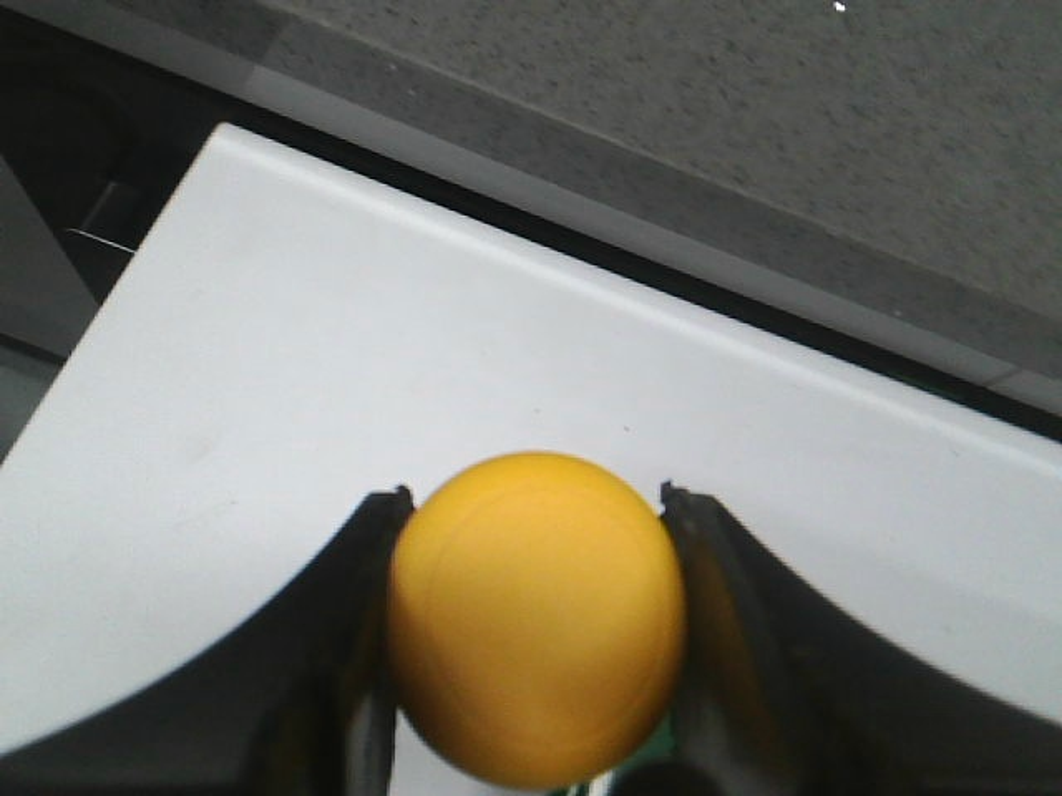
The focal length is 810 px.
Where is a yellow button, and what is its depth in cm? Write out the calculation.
Pixel: (536, 609)
Edge pixels: (389, 621), (684, 621)
Span in the image = 684 - 389 = 295 px
True span ~ 3.7 cm
Distance = focal length * true span / span in the image = 810 * 3.7 / 295 = 10.2 cm
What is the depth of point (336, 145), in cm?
40.7
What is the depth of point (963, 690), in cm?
7.0
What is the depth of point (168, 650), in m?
0.313
